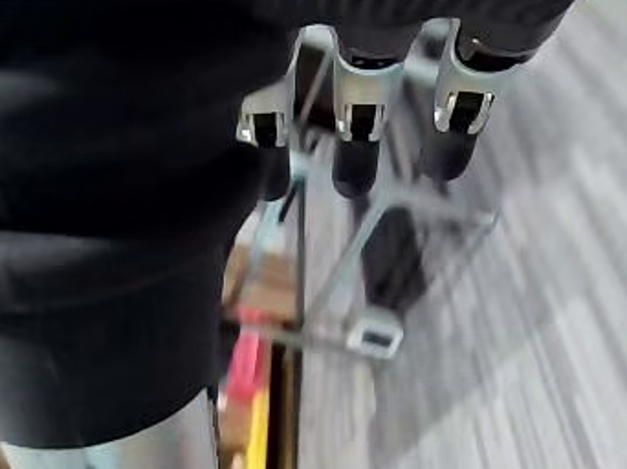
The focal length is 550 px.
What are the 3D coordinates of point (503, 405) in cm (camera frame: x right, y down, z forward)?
(40.1, 36.3, 116.9)

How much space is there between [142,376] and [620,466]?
40.02 inches

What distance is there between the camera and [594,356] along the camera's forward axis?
39.19 inches

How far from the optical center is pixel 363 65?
156 millimetres

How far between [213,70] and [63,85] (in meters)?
0.014

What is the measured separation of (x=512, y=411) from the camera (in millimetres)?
1137

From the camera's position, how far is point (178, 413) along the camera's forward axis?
2.37 inches

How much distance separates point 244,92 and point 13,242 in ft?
0.091

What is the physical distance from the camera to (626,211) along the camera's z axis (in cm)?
105.8

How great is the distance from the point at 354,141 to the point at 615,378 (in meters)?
0.940

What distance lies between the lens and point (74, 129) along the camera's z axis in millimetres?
46

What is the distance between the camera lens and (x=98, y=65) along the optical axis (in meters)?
0.046

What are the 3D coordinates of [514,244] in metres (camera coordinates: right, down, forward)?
(0.463, 0.028, 1.341)

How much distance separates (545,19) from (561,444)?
3.457ft

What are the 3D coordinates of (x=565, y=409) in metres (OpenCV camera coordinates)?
(0.457, 0.319, 1.013)

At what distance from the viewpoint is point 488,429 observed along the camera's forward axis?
1179 millimetres

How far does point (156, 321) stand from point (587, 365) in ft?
3.605

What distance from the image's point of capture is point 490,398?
1217 mm
